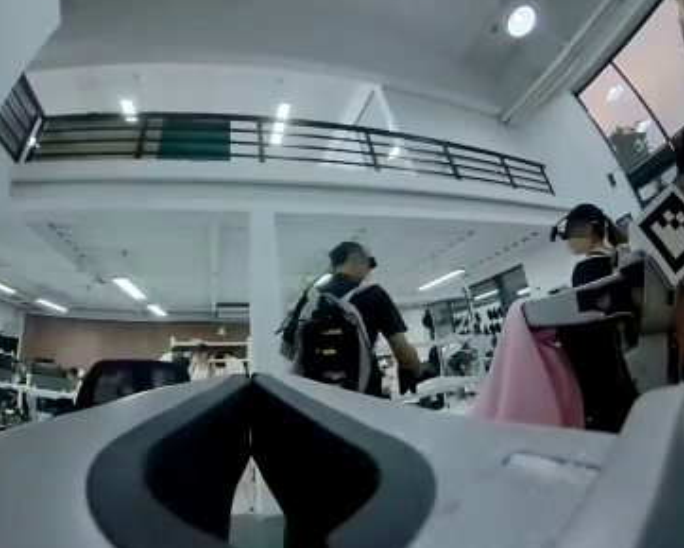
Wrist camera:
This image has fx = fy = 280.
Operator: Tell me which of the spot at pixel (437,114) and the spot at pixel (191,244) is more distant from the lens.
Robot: the spot at pixel (437,114)
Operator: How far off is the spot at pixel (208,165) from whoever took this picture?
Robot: 2.17 m
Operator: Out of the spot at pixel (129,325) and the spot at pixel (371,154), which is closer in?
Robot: the spot at pixel (371,154)
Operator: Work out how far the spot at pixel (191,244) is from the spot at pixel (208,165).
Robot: 1.43 m
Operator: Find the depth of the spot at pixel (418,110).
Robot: 4.33 m
